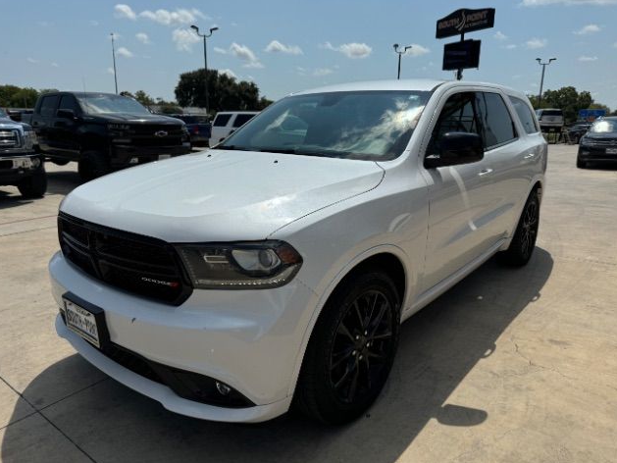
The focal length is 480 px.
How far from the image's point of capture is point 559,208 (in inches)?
316

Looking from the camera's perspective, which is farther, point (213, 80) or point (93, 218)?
point (213, 80)

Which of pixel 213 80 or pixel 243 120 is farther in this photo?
pixel 213 80

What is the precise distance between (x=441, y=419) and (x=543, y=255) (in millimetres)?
3543

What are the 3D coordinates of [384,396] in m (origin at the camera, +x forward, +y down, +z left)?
(2.68, 0.92, -0.42)

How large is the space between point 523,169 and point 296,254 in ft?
10.2

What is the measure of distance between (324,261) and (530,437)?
1405 mm

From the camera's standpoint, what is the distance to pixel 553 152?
21870mm

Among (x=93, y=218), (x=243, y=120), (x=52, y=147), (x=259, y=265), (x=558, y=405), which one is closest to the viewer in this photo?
(x=259, y=265)

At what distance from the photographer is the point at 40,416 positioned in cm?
249

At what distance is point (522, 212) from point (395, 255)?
2.57 metres

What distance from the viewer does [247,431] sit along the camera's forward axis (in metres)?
2.39

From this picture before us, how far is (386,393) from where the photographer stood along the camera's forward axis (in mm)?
2708

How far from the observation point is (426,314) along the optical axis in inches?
149

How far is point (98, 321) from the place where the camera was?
2103mm

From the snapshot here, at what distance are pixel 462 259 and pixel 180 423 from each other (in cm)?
210

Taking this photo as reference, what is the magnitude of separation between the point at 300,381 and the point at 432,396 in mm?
942

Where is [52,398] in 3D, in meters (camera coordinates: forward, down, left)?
(2.63, 0.92, 1.40)

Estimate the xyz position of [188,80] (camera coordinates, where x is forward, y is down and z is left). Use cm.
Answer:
(7467, -2343, 1862)

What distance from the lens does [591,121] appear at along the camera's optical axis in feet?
126

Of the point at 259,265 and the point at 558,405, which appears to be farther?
the point at 558,405

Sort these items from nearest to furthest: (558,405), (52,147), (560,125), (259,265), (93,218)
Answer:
(259,265), (93,218), (558,405), (52,147), (560,125)

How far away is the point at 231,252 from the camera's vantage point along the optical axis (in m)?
1.84
